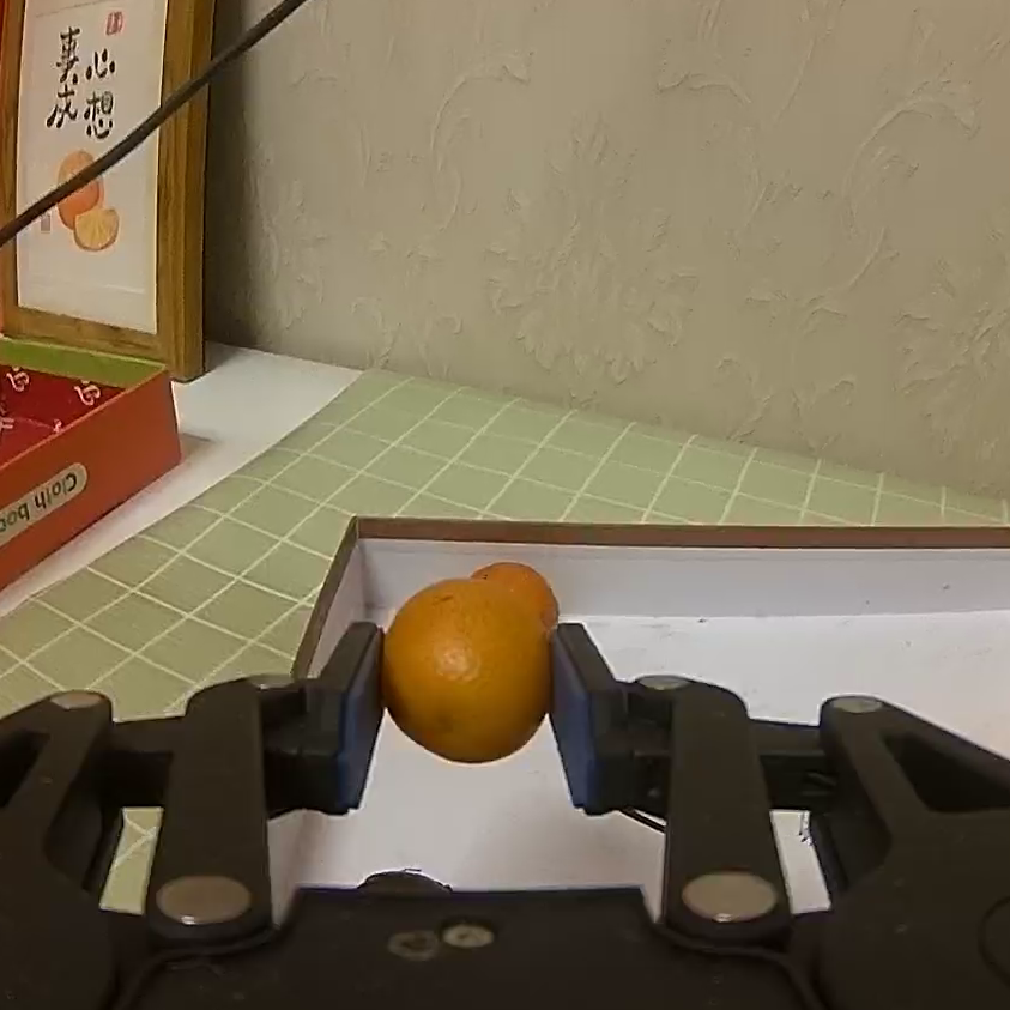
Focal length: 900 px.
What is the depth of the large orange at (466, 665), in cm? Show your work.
Actual size ≈ 2.8 cm
Edge pixels: (466, 580), (466, 761)
Apparent size = 761 − 580 = 181 px
Depth = focal length × actual size ÷ apparent size = 900 × 2.8 ÷ 181 = 13.9 cm
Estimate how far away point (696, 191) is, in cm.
49.9
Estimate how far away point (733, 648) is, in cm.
35.2
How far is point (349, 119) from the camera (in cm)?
58.4
